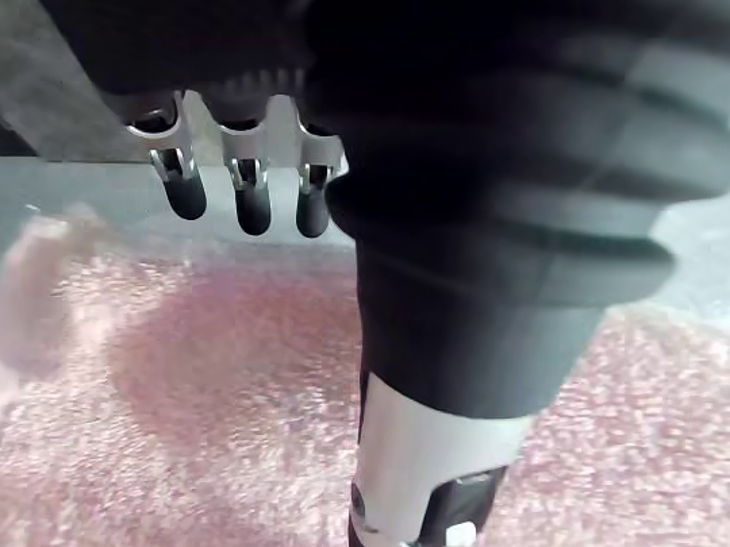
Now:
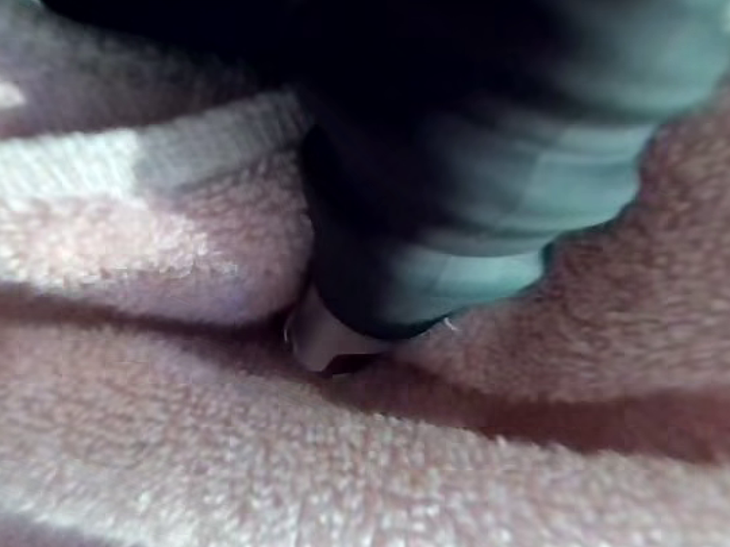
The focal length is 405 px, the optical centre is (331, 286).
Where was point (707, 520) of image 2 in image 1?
out of view
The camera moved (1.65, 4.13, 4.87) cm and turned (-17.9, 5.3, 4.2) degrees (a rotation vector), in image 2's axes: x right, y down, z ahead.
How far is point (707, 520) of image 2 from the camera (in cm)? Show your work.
Match in image 1: out of view, so can't triangulate
Depth by eye ~ 8.4 cm
